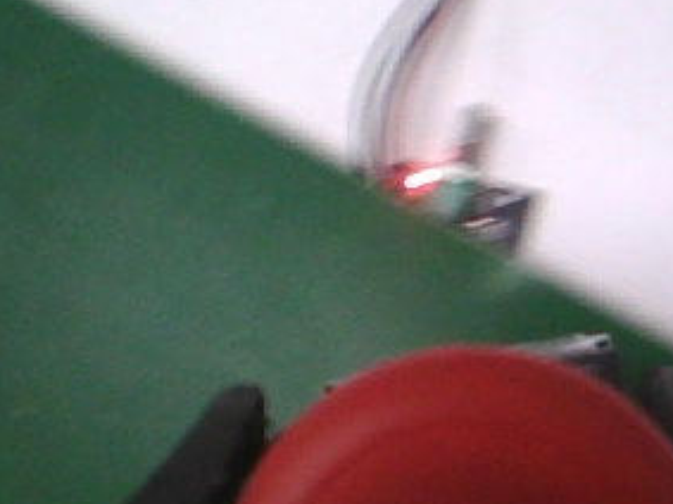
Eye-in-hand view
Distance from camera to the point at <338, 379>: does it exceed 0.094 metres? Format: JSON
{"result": true}
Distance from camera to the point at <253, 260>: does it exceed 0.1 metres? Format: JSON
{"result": true}
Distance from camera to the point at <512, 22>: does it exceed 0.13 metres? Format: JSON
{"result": true}
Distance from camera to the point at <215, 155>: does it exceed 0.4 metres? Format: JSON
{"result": false}
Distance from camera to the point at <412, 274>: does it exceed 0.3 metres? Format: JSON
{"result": false}
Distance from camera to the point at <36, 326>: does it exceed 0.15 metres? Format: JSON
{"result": true}
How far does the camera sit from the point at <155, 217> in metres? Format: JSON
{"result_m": 0.214}
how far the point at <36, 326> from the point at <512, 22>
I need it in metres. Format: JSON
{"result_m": 0.125}
